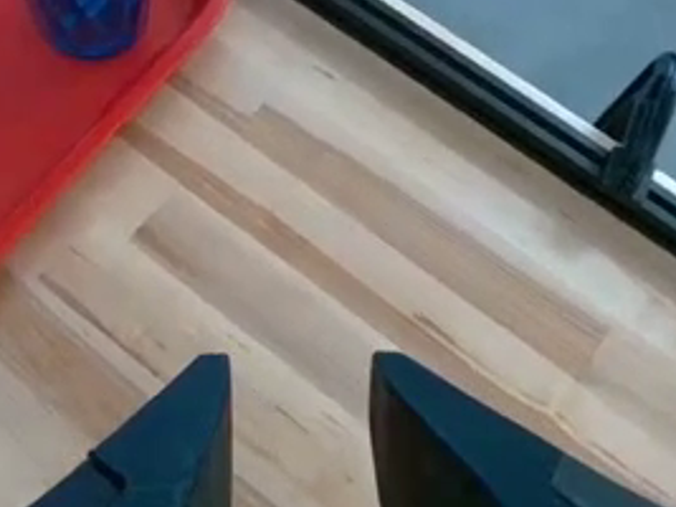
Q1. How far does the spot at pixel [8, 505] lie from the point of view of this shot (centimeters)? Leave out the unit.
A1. 37.1

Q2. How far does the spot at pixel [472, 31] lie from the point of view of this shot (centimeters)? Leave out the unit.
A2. 159.8

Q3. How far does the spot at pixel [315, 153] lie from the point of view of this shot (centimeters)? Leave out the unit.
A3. 46.9

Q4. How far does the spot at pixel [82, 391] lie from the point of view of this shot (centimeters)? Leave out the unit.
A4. 39.7

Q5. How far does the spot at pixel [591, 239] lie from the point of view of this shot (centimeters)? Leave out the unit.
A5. 48.1

